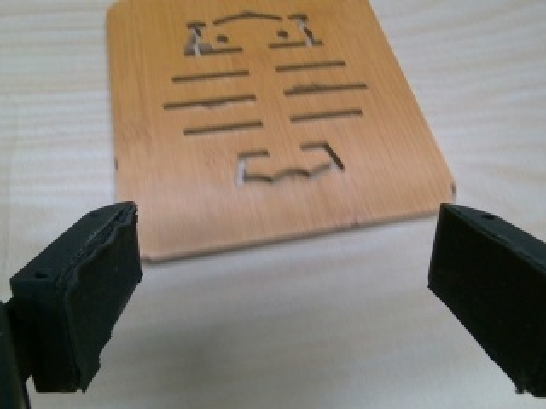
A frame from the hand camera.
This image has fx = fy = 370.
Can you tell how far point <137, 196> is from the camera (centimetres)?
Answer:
In this image, the depth of point <137, 196> is roughly 15 centimetres.
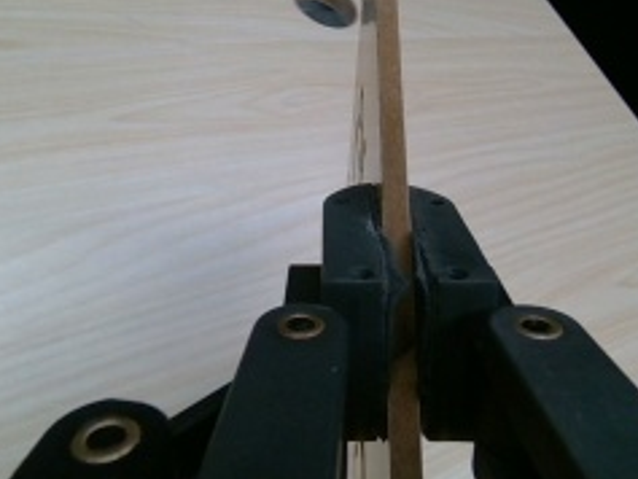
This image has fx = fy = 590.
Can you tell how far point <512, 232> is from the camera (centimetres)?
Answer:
In this image, the depth of point <512, 232> is roughly 37 centimetres.
